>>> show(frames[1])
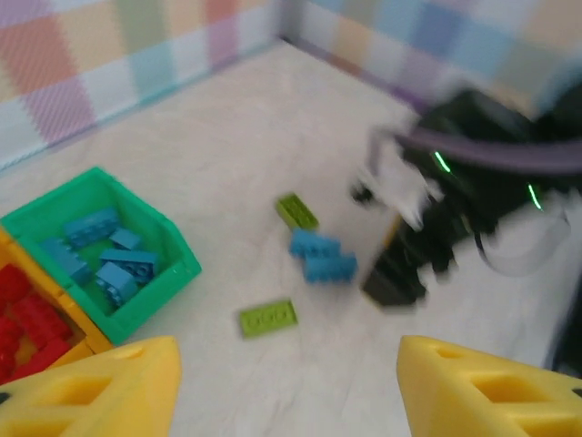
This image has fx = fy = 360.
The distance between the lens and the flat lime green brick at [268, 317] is 414 mm.
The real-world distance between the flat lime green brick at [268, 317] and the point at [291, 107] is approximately 427 mm.
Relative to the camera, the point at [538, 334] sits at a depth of 444 mm.
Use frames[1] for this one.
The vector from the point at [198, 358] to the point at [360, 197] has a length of 244 mm.
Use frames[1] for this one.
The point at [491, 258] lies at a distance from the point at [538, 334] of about 112 mm.
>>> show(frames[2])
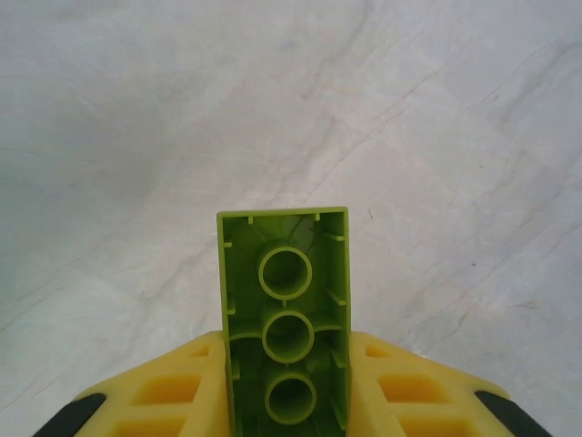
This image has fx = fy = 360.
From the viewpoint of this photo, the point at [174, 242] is 197 mm away.
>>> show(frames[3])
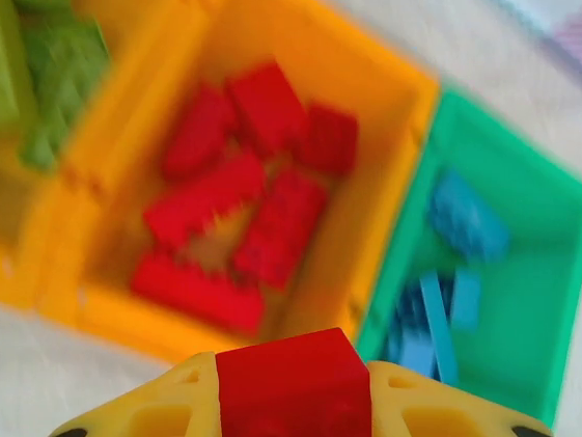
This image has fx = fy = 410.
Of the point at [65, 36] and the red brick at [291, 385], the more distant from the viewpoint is the point at [65, 36].
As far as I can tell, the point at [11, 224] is 199 mm from the camera.
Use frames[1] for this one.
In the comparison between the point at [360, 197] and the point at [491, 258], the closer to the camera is the point at [360, 197].
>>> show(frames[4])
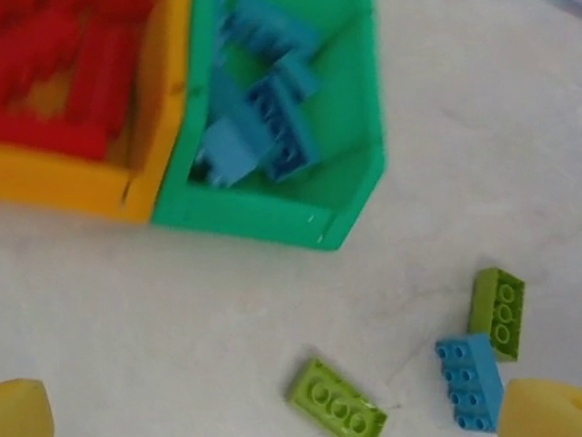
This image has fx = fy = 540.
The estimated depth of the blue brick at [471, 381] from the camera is 372 mm.
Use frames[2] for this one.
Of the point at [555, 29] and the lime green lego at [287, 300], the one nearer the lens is the lime green lego at [287, 300].
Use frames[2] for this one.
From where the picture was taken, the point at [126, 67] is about 200 mm away.
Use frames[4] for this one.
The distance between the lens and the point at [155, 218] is 286 mm.
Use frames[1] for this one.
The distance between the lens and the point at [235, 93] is 694 mm.
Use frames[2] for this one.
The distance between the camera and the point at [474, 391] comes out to 63 mm.
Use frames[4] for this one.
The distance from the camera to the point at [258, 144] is 312 mm.
